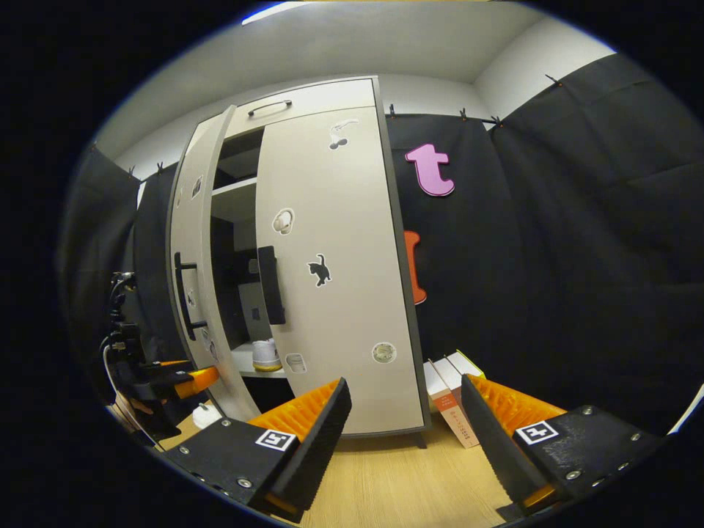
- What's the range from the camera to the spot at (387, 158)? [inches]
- 15.7 in
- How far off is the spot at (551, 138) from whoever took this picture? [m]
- 0.544 m
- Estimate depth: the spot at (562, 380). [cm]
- 57.4 cm
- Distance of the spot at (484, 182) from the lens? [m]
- 0.858 m
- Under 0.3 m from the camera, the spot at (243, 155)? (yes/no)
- no
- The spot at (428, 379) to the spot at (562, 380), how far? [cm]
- 79.3 cm
